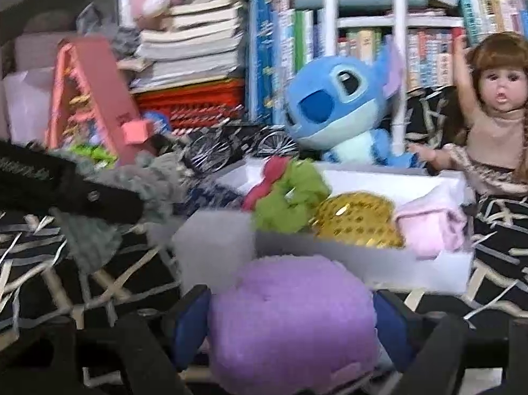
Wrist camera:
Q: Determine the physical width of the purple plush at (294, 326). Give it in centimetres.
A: 5.9cm
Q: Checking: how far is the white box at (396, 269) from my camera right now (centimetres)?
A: 29.8cm
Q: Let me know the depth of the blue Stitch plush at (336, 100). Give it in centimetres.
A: 49.6cm
